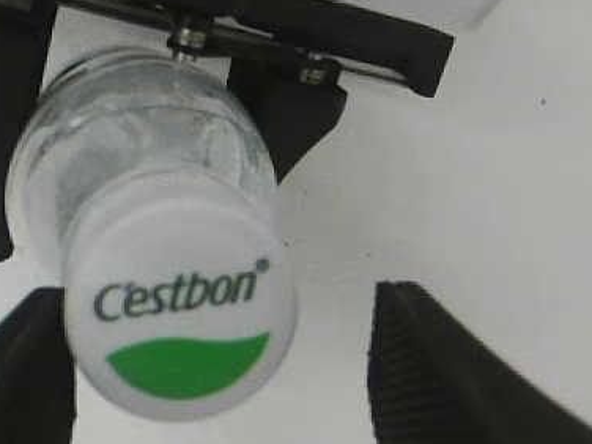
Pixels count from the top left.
**Move the end effector until it points at the cap near <181, 323> — how far in each direction, sideways and vertical?**
Left 0.6 centimeters; up 1.5 centimeters

